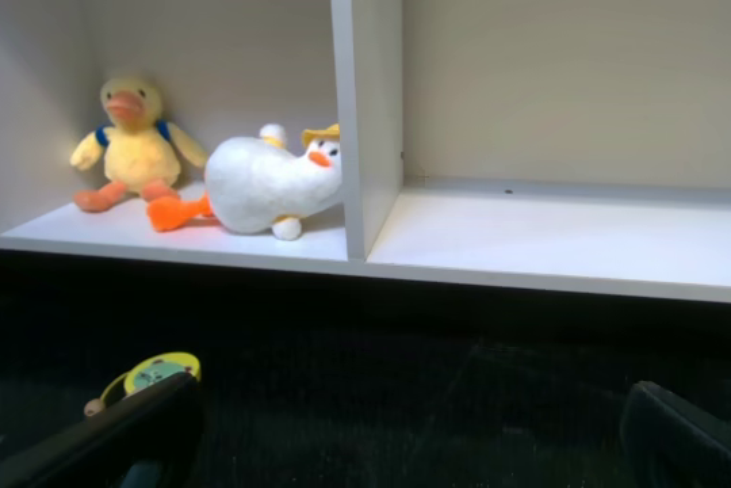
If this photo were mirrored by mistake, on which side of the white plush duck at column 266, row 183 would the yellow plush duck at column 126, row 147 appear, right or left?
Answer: Right
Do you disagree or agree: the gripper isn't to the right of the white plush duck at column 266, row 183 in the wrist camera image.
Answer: Disagree
